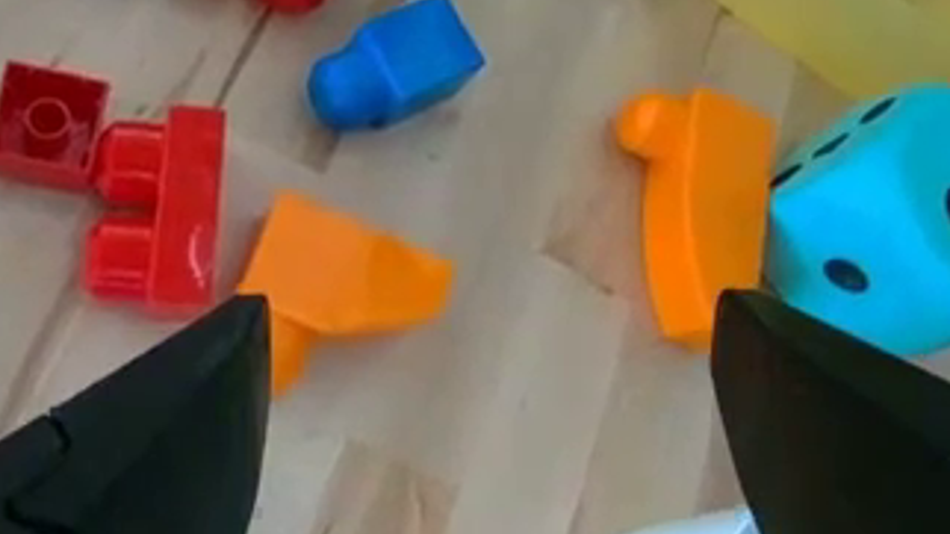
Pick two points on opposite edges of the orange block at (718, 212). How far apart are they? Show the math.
Actual size ≈ 4.9 cm
Endpoints: (645, 228), (769, 201)
Size in the image = √((769 − 645)² + (228 − 201)²) = 127 px
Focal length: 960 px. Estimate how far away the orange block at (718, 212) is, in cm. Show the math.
Distance = focal length × actual size / size in the image = 960 × 4.9 / 127 = 37.0 cm
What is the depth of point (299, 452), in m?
0.310
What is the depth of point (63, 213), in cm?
30.7
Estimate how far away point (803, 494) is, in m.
0.086
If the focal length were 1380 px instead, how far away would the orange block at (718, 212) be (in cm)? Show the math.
Distance = focal length × actual size / size in the image = 1380 × 4.9 / 127 = 53.2 cm
